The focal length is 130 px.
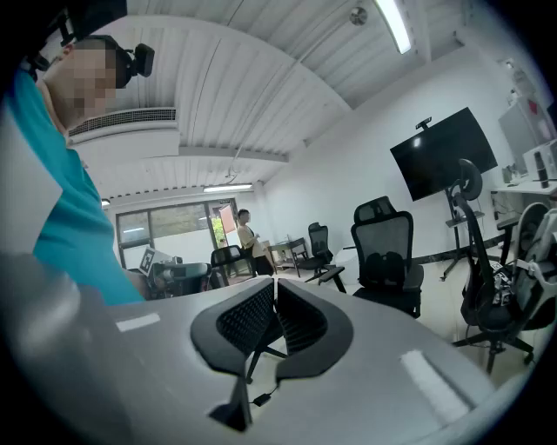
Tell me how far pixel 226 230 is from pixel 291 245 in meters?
2.29

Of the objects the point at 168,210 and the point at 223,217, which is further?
the point at 223,217

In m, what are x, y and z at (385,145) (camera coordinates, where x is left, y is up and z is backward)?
(-1.636, 1.090, -1.498)

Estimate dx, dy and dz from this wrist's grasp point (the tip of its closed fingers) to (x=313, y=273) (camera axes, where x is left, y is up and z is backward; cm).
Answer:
(-79.0, -112.8, -252.8)

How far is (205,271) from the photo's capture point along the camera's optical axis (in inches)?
8.15

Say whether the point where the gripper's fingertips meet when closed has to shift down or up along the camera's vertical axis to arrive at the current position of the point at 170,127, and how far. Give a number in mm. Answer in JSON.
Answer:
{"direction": "up", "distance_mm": 1111}

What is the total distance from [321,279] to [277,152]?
2.83 meters

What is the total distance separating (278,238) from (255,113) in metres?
3.19

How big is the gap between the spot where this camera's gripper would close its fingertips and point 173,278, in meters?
0.20

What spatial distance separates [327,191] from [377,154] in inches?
43.75

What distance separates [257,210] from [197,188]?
190.9cm

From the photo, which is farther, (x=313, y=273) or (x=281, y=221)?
(x=281, y=221)

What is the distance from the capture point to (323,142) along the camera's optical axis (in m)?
2.34

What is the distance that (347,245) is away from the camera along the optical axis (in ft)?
7.53

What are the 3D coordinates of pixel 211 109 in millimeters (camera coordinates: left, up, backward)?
(880, 1479, -1377)

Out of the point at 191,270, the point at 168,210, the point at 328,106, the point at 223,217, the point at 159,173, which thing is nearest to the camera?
the point at 191,270

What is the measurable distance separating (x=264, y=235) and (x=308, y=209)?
1.78 metres

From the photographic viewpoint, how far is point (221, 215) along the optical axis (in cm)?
407.0

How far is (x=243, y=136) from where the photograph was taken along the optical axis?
6.916 ft

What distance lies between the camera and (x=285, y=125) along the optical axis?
2.09m

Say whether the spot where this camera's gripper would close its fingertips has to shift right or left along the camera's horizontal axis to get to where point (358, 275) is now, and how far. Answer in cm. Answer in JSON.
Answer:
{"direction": "right", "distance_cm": 125.8}

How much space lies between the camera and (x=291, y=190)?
3.27m

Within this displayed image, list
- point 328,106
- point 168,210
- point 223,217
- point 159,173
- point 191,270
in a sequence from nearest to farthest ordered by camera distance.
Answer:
point 191,270 < point 328,106 < point 159,173 < point 168,210 < point 223,217

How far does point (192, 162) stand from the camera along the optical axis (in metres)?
2.25

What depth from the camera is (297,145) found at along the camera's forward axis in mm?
2789

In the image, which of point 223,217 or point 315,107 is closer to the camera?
point 315,107

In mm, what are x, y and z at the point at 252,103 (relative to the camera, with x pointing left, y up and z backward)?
(341, 1617, -1506)
